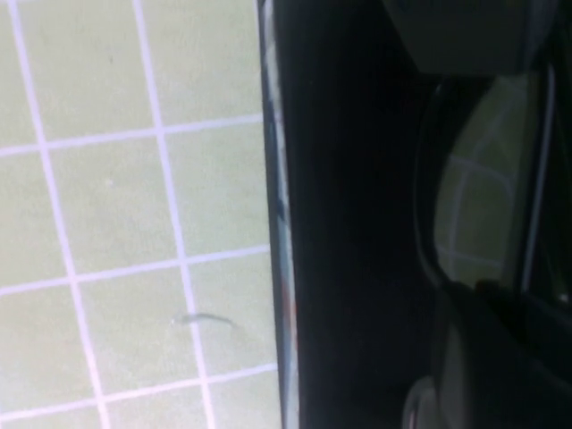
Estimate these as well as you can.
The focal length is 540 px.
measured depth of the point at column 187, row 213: 8 inches
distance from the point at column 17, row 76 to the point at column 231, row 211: 3 inches
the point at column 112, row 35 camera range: 7 inches
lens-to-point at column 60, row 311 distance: 8 inches
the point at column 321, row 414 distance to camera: 8 inches
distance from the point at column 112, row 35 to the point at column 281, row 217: 3 inches
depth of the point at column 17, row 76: 7 inches
